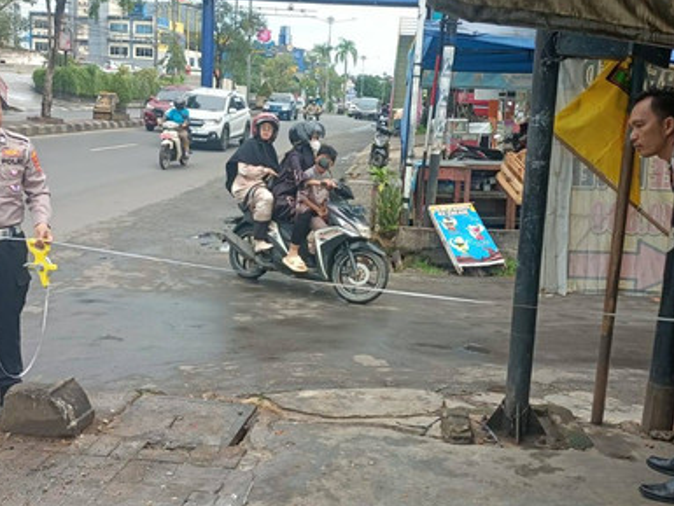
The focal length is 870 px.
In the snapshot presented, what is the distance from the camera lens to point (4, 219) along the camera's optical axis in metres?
4.67

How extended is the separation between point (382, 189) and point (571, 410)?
5507 millimetres

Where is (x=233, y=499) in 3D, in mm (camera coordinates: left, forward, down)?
(451, 3794, 1080)

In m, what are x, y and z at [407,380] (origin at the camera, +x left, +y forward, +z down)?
(-0.47, 5.81, 0.86)

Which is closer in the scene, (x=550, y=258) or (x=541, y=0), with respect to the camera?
(x=541, y=0)

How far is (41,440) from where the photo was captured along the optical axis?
440cm

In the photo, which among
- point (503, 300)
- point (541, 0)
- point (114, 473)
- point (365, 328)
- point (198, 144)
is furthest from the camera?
point (198, 144)

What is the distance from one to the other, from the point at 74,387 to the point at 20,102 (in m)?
37.6

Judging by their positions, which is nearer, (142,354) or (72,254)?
(142,354)

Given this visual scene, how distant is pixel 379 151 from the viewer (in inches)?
759

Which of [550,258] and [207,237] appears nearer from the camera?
[550,258]

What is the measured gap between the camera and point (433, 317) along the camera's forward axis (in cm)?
785

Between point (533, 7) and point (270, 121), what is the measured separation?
5813 mm

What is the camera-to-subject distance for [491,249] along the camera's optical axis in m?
10.0

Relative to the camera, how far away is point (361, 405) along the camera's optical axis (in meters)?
5.03

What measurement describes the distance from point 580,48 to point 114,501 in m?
3.07

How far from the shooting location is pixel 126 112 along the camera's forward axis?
38153 millimetres

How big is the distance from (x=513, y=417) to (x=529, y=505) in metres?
0.82

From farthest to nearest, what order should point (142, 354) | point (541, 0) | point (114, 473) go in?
point (142, 354) → point (114, 473) → point (541, 0)

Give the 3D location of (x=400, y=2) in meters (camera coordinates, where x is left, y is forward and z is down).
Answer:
(-2.35, 32.31, -9.33)

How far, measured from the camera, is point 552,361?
6.53 meters

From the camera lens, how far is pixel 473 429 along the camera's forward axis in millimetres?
4560

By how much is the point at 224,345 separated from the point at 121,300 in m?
1.70
